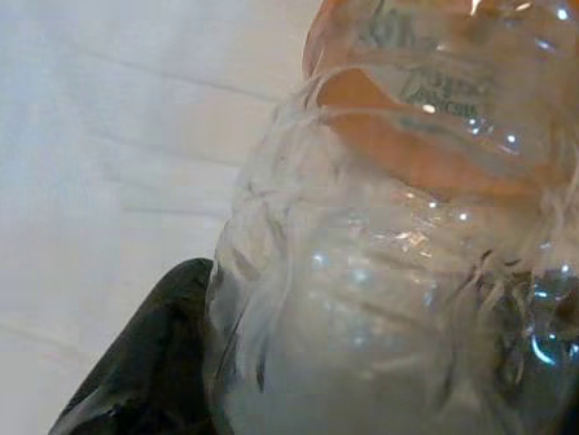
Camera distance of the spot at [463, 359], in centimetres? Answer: Estimated at 6.4 cm.
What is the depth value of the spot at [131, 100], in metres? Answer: It's roughly 0.146 m from the lens.
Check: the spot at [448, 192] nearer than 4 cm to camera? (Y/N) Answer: N
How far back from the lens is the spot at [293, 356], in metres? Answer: 0.067 m, roughly.
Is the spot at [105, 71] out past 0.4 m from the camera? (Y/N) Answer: N
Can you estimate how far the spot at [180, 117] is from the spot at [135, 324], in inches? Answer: Around 3.1 in, point to point.
